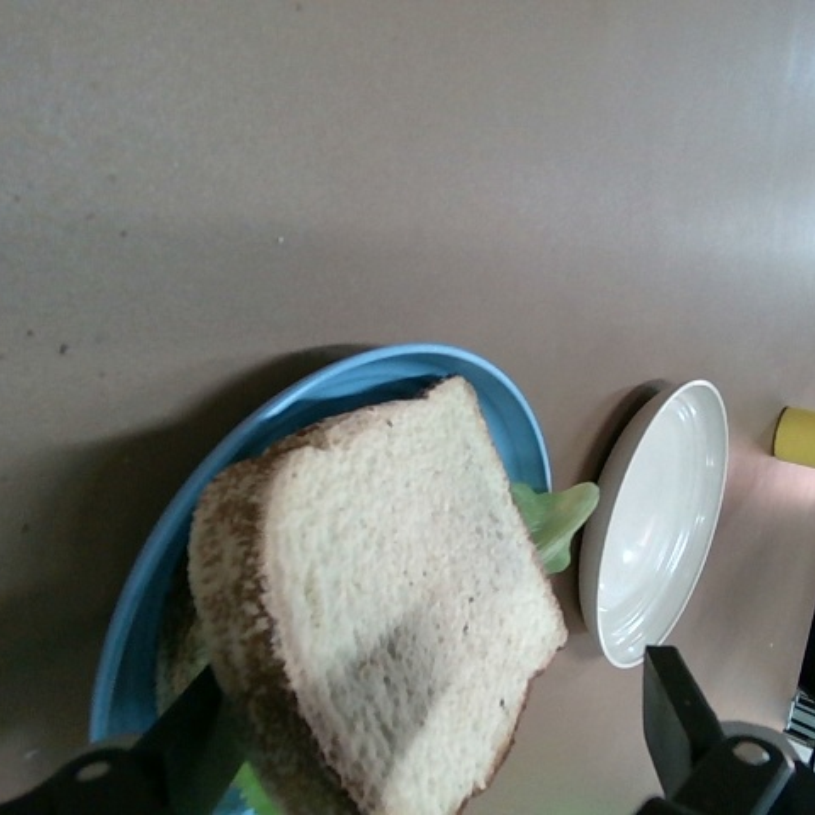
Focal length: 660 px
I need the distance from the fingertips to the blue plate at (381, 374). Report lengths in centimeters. 9.6cm
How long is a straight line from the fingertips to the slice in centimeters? 2.2cm
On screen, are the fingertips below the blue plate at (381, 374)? yes
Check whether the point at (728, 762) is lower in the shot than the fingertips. yes
